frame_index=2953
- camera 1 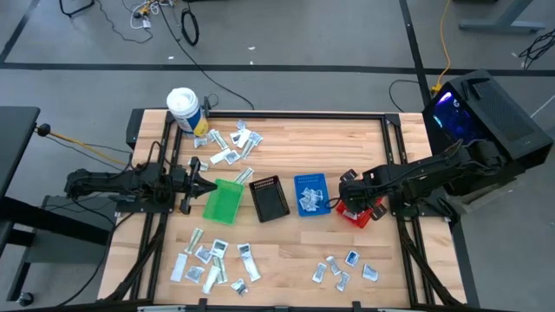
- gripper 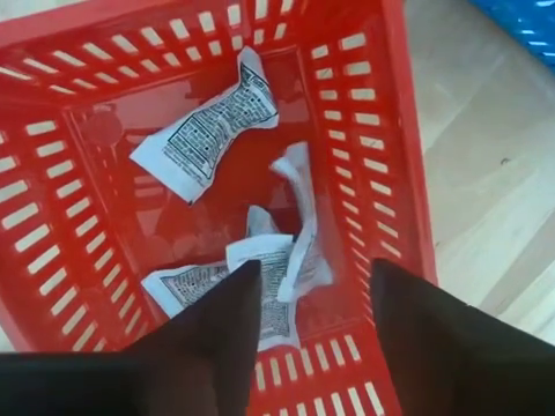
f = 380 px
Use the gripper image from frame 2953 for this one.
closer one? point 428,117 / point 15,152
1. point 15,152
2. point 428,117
1. point 15,152
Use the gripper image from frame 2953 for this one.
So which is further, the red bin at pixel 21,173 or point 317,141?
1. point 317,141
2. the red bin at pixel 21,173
1. point 317,141
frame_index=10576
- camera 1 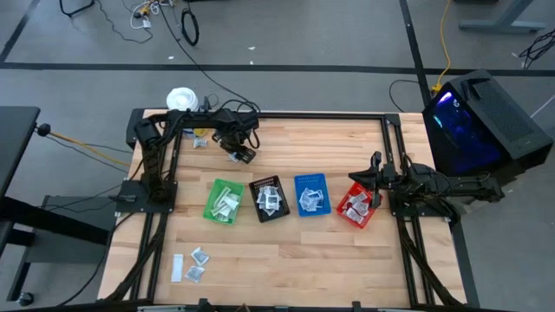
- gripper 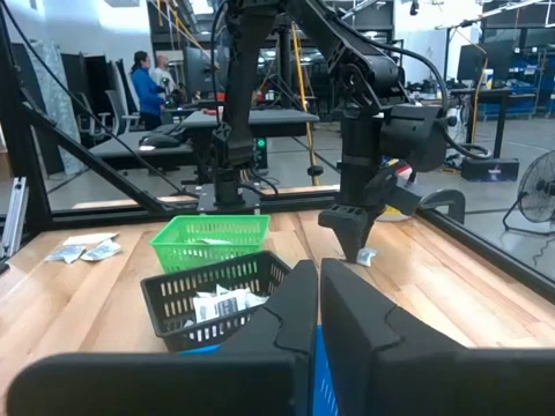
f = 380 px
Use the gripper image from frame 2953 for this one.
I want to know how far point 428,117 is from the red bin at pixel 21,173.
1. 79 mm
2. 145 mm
2. 145 mm
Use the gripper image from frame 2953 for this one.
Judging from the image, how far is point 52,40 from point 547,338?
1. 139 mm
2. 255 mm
2. 255 mm
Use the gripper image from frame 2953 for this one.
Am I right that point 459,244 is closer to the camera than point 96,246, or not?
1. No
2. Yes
1. No
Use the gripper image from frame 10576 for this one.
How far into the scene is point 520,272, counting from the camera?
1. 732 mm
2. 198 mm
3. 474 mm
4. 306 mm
3. 474 mm
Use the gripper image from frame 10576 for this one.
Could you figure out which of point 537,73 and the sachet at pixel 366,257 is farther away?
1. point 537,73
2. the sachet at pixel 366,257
1. point 537,73
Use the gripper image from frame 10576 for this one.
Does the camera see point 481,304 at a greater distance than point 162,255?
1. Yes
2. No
2. No
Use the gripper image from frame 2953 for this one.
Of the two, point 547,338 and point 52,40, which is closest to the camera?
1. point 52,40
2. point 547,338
1. point 52,40
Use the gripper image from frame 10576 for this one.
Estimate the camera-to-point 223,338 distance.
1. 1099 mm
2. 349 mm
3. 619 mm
2. 349 mm
